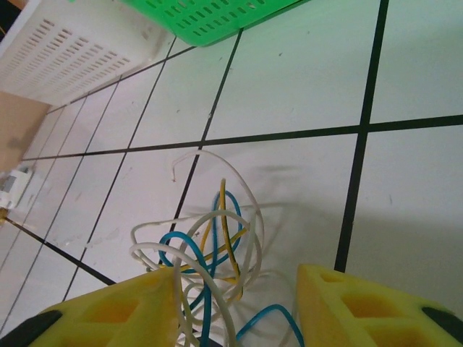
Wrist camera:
<question>If this photo were printed mirror-reversed across a two-page spread, which page would the white basket at (63, 48) be on, right or left?</question>
<answer>right</answer>
<question>If you guide a person sharing the camera's view toward the white basket at (63, 48) by clock directions, with 12 straight ahead, is it closer to 9 o'clock or 3 o'clock?</question>
<answer>9 o'clock</answer>
